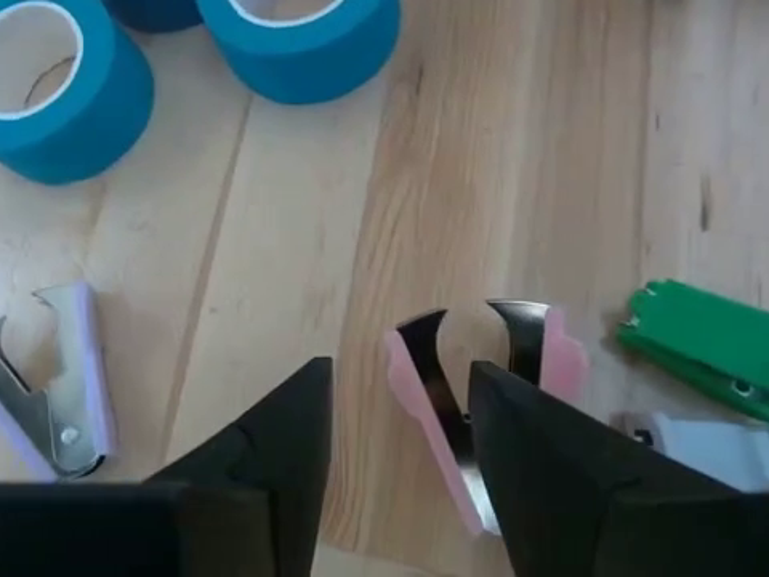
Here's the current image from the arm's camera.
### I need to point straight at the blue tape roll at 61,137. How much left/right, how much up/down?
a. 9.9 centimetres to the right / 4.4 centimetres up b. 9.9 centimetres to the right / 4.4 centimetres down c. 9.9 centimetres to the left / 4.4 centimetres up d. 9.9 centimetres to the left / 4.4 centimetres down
c

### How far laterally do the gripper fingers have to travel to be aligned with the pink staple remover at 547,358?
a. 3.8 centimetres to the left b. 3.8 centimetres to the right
b

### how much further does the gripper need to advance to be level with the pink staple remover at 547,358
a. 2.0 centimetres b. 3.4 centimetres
a

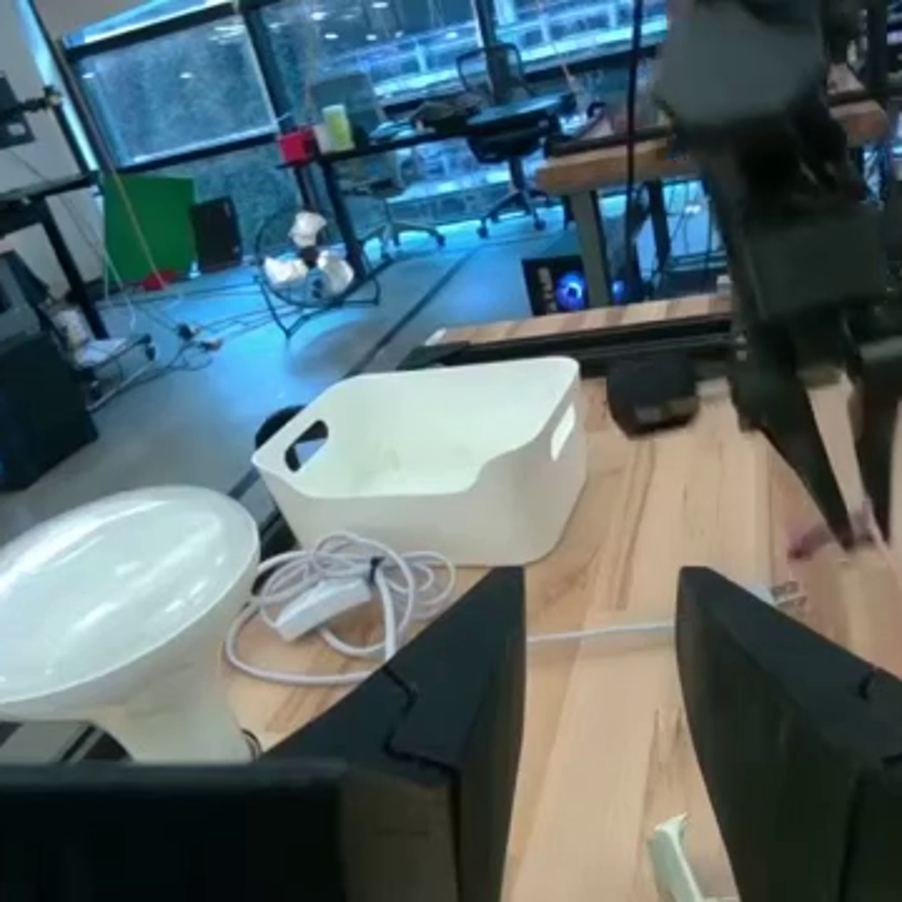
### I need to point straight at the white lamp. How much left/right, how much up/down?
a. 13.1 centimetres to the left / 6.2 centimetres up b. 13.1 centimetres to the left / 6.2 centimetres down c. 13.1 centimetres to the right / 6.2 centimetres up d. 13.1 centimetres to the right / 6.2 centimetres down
b

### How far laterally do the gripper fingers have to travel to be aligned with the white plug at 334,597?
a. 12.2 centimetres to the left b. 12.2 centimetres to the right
a

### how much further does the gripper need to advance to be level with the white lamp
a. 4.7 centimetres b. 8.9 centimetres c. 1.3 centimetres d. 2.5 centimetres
b

